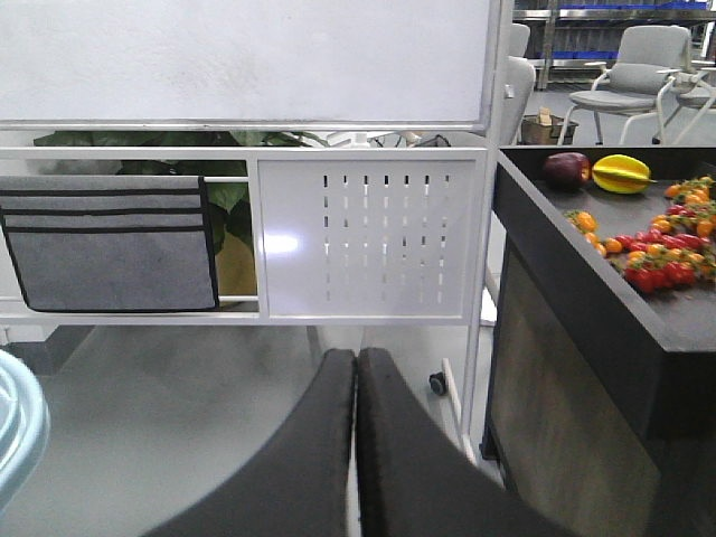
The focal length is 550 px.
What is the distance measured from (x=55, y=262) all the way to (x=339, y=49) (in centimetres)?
70.1

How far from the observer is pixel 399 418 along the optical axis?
0.062 metres

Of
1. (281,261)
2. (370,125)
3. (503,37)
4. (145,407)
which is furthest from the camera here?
(145,407)

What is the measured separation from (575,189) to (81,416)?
1.358 m

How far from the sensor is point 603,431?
28.93 inches

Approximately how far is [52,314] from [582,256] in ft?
3.414

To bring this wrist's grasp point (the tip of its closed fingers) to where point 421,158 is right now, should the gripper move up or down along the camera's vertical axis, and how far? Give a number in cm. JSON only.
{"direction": "up", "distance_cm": 20.2}

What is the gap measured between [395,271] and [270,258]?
9.95 inches

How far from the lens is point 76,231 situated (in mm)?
1094

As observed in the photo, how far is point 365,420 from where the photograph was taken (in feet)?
0.212

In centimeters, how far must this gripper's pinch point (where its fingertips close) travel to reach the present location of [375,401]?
2.7

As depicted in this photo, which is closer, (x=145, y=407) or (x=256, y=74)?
(x=256, y=74)

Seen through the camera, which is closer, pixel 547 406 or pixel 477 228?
pixel 547 406

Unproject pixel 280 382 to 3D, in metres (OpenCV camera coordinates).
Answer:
(-0.218, 0.380, 1.611)

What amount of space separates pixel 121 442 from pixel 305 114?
37.92 inches

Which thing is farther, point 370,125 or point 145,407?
point 145,407

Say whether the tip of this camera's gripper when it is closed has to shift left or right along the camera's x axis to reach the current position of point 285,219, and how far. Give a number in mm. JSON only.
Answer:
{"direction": "left", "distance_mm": 135}

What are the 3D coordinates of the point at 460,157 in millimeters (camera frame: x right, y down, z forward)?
(193, -174, 1020)

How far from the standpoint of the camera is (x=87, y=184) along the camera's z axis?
106.8 centimetres

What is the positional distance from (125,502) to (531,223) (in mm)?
1050

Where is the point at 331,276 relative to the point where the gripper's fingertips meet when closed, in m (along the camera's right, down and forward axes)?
(-0.048, 0.022, 1.001)

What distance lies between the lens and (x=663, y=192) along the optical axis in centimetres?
102.7

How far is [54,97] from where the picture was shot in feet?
3.343

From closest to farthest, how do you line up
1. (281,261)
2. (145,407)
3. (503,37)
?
1. (503,37)
2. (281,261)
3. (145,407)

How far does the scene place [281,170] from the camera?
103.7 centimetres

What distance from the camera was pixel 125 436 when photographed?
142.0 cm

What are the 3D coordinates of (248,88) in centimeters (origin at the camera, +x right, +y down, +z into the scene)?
(-19.2, -29.4, 100.4)
